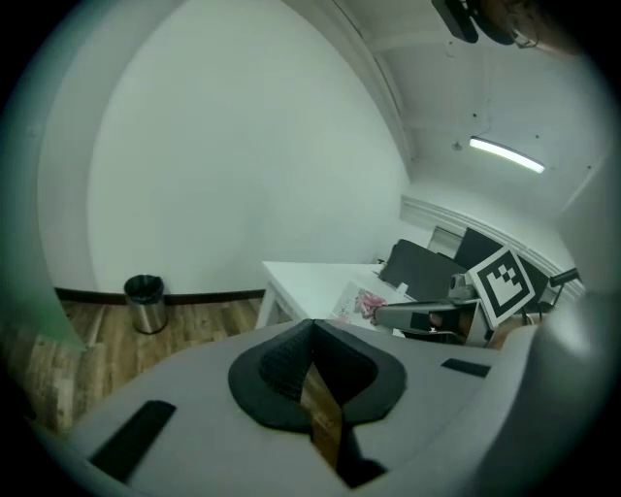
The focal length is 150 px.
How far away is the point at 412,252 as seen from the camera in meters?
0.627

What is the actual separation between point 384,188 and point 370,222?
2.110 ft

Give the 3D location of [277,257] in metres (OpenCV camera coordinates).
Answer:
(-0.312, 0.100, 1.336)

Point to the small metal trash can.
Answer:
(144, 304)

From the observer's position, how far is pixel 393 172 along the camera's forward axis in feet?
7.268

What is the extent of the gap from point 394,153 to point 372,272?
7.728 ft

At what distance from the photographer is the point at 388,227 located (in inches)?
115.88

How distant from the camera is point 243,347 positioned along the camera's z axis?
6.4cm

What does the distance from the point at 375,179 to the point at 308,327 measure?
226.8 centimetres

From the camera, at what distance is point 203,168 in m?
0.680

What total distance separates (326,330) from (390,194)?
2.923 metres

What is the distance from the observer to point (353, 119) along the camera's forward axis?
48.64 inches

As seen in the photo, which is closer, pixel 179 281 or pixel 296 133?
pixel 179 281

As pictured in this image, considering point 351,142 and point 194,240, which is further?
point 351,142

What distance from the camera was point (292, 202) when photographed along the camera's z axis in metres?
1.201

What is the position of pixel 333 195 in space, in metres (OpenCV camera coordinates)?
(0.229, -0.543, 1.487)

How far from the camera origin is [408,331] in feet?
0.470
